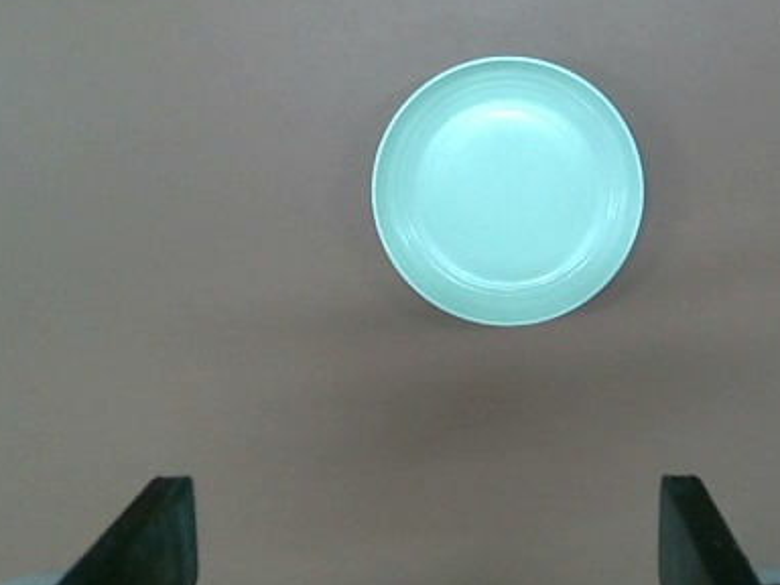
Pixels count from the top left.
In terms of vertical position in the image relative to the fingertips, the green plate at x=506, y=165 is further up.
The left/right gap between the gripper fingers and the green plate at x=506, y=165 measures 3.0 centimetres to the right.
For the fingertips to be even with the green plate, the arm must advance 43.1 centimetres.
